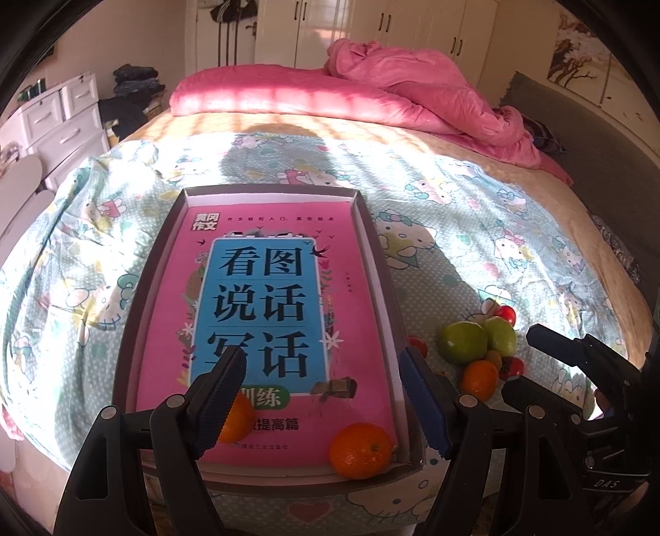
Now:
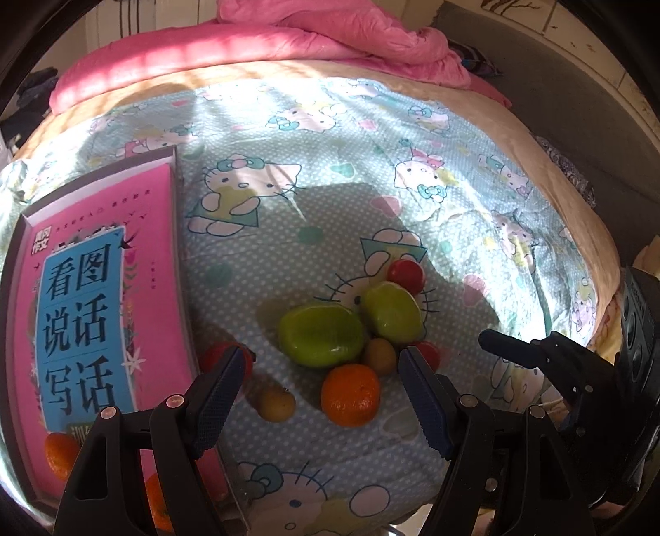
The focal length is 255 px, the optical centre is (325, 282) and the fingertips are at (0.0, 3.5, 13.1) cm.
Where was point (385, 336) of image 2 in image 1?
[497, 349]
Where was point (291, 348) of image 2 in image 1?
[448, 346]
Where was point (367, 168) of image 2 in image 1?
[478, 240]
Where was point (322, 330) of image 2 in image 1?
[467, 337]
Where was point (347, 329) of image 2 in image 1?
[480, 339]
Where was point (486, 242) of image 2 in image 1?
[550, 303]
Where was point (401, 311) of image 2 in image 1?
[507, 335]
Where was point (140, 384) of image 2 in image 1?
[336, 358]
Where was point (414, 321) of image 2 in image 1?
[513, 342]
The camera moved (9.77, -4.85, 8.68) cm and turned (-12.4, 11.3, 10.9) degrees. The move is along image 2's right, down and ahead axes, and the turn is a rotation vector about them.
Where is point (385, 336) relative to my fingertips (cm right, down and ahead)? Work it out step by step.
Match in image 1: (497, 349)
Lens distortion: too large to triangulate
Estimated depth ≈ 16.5 cm
Right of the camera ≈ 4.0 cm
Down from the camera ≈ 3.6 cm
From the fingertips = (right, down, depth) - fingertips = (4.0, 3.6, 16.5) - (0.0, 3.5, 13.1) = (4.0, 0.1, 3.4) cm
If I closed now, would that point be between the fingertips? no
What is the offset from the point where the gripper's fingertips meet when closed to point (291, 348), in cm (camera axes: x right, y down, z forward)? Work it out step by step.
Match in image 1: (448, 346)
Lens distortion: too large to triangulate
Estimated depth ≈ 14.7 cm
Right of the camera = (x - centre x) · depth / focal length = (291 - 325) · 14.7 / 255 = -2.0 cm
Down from the camera = (y - centre y) · depth / focal length = (348 - 282) · 14.7 / 255 = 3.8 cm
From the fingertips = (right, down, depth) - fingertips = (-2.0, 3.8, 14.7) - (0.0, 3.5, 13.1) = (-2.0, 0.3, 1.6) cm
If I closed now, would that point be between the fingertips? maybe
